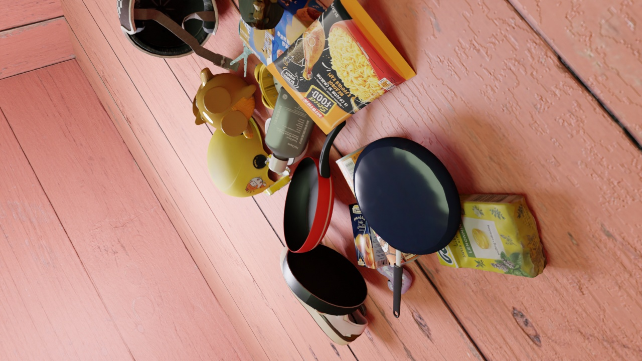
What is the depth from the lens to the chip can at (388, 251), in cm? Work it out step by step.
Opposite edges: (349, 153), (405, 264)
Real span across the view ~ 22.3 cm
Apparent span = sqrt((405 - 349)**2 + (264 - 153)**2) = 124 px
Focal length ~ 460 px
Distance = focal length * real span / apparent span = 460 * 22.3 / 124 = 82.7 cm
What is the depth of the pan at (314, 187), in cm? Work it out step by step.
Opposite edges: (332, 130), (314, 248)
Real span across the view ~ 24.7 cm
Apparent span = sqrt((332 - 314)**2 + (248 - 130)**2) = 119 px
Distance = focal length * real span / apparent span = 460 * 24.7 / 119 = 95.5 cm
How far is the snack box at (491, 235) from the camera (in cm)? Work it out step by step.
Opposite edges: (436, 253), (544, 253)
Real span across the view ~ 16.1 cm
Apparent span = 544 - 436 = 108 px
Distance = focal length * real span / apparent span = 460 * 16.1 / 108 = 68.6 cm
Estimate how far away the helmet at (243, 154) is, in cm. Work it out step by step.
Opposite edges: (219, 129), (241, 197)
Real span across the view ~ 19.5 cm
Apparent span = sqrt((241 - 219)**2 + (197 - 129)**2) = 71 px
Distance = focal length * real span / apparent span = 460 * 19.5 / 71 = 126.3 cm
